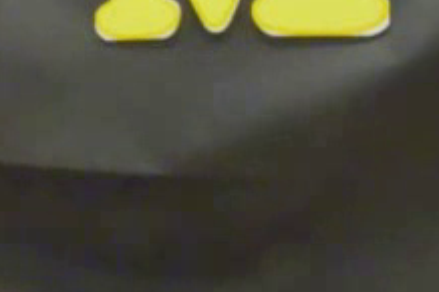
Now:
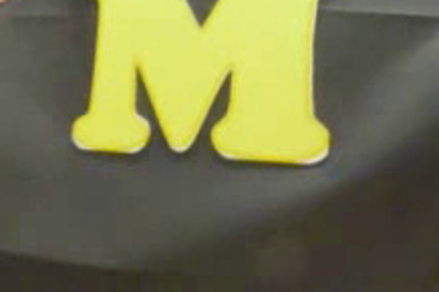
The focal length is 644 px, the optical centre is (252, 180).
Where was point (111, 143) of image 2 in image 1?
[139, 31]
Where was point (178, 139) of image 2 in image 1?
[214, 19]
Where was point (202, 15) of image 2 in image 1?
out of view
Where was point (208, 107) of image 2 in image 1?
out of view
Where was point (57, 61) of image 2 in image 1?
out of view
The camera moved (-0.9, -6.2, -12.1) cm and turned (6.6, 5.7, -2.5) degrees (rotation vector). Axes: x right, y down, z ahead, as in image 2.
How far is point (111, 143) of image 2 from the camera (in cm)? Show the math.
In image 1: (139, 31)
Lens distortion: too large to triangulate
Depth by eye ≈ 84.1 cm
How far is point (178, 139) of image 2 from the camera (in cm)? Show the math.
In image 1: (214, 19)
Lens distortion: too large to triangulate
Depth by eye ≈ 82.3 cm
